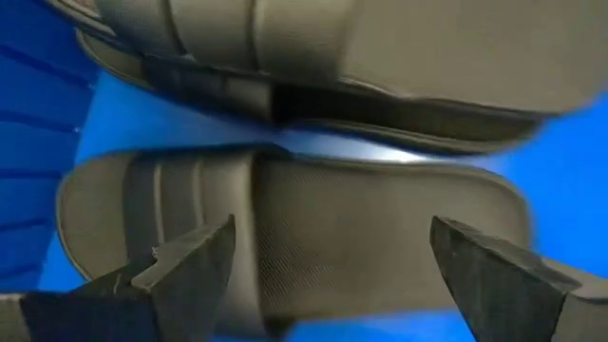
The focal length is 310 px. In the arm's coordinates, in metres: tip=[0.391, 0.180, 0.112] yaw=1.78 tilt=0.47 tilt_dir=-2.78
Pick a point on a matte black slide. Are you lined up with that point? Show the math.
Matte black slide: pixel (334, 260)
Spot straight below the gripper: (334, 220)
Gap right in the image: about 0.001 m
Gap up in the image: about -0.024 m
Image right, in the arm's axes = (cos(yaw), sin(yaw)) = (cos(1.78), sin(1.78)) = (-0.208, 0.978)
Image up, in the arm's axes = (-sin(yaw), cos(yaw)) = (-0.978, -0.208)
Move = gap right * image right + gap up * image up = 0.001 * (-0.208, 0.978) + (-0.024) * (-0.978, -0.208) = (0.023, 0.006) m
Goal = tip + move = (0.391, 0.180) + (0.023, 0.006) = (0.414, 0.186) m
Length of the move = sqrt(0.023^2 + 0.006^2) = 0.024 m
Lined up (within 0.02 m)? 0.024 >= 0.02, so no
